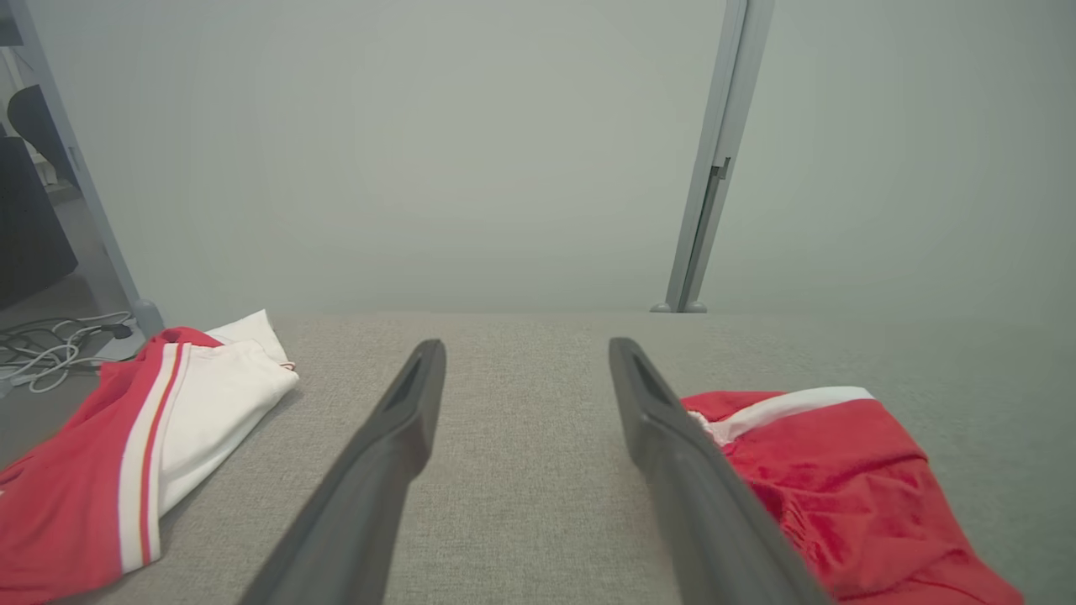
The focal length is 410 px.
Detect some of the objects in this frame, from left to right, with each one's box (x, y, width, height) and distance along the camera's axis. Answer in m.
red and white garment: [0, 311, 298, 294], 0.195 m
red and white garment: [683, 387, 339, 218], 0.191 m

